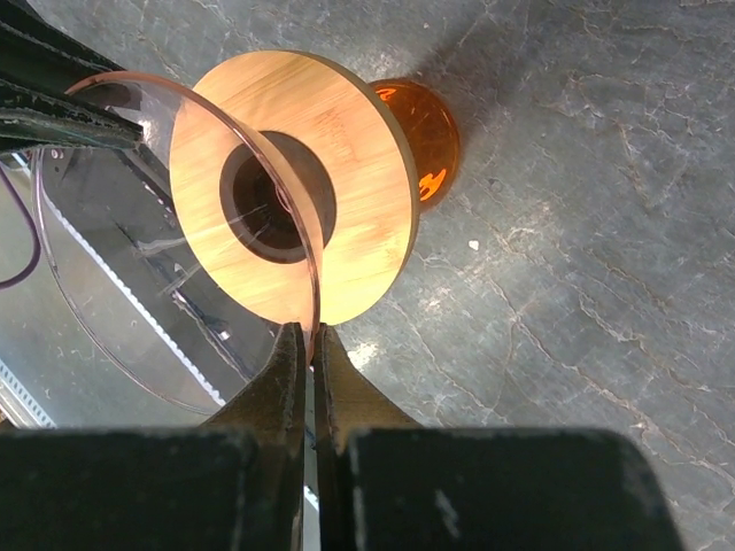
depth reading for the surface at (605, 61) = 0.267 m
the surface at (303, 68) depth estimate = 0.182 m
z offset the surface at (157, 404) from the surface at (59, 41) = 0.422 m
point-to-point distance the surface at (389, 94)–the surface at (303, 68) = 0.125 m
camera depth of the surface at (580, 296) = 0.319 m
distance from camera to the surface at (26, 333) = 0.608 m
